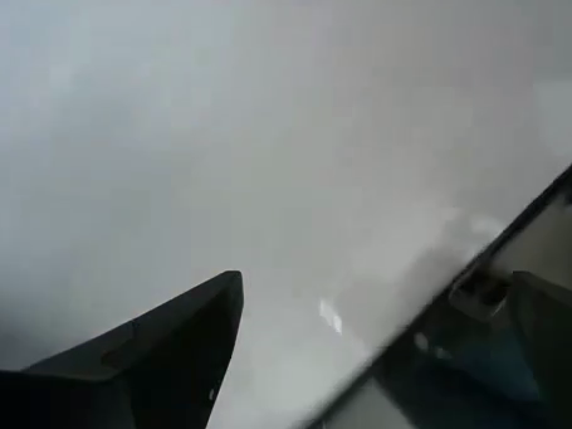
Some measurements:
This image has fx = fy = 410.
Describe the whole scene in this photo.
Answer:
A blurry, pale grey, slightly shiny surface fills most of the view. Dark gripper parts show at the bottom left and right edges, and a dark diagonal edge crosses the lower right corner with unclear dark and bluish shapes beyond it.
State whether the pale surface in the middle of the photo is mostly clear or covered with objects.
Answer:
The pale surface is mostly clear.
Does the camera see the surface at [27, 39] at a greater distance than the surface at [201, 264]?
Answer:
no
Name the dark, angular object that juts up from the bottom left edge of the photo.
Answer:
A gripper finger
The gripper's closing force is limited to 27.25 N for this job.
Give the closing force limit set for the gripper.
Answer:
The closing force limit is 27.25 N.
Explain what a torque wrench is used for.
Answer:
A torque wrench is used to tighten bolts or nuts to a set torque.
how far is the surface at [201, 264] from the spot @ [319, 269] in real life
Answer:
3.2 inches
